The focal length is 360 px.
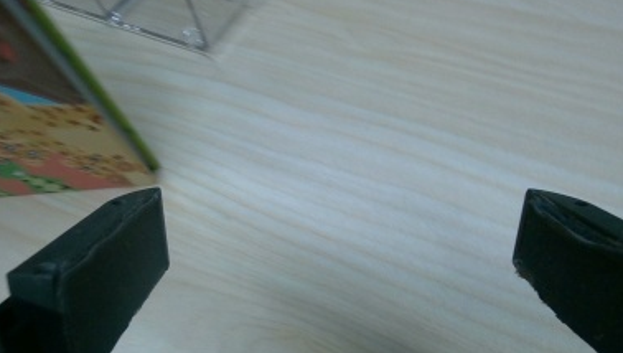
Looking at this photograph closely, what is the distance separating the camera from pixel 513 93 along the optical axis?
18.1 cm

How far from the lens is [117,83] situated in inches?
8.10

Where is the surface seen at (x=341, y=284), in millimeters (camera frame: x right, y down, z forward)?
(12, 43, 144)

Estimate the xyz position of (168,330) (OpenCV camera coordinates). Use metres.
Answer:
(-0.056, 0.061, 0.140)

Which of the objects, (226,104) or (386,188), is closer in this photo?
(386,188)

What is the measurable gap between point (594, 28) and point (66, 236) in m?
0.256

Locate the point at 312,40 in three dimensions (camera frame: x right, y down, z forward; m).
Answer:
(0.000, -0.080, 0.209)

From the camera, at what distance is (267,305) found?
14.2 centimetres

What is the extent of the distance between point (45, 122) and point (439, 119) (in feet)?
0.553

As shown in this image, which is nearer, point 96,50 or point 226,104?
point 226,104

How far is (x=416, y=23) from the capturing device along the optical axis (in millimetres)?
209

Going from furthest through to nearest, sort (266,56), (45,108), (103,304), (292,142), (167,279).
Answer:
1. (266,56)
2. (292,142)
3. (167,279)
4. (45,108)
5. (103,304)

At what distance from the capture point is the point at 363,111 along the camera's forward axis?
18.3 centimetres

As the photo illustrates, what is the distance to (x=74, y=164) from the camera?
0.154 m

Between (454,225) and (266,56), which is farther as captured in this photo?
(266,56)

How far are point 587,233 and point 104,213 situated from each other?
92mm

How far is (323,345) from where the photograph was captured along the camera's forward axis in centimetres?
13.4

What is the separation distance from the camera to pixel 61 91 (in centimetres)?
11.9

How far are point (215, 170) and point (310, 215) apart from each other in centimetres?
5.2

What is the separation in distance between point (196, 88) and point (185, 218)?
78mm

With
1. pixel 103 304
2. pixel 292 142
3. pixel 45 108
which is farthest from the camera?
pixel 292 142

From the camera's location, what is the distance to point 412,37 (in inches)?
8.03

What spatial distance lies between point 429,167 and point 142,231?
0.129 metres
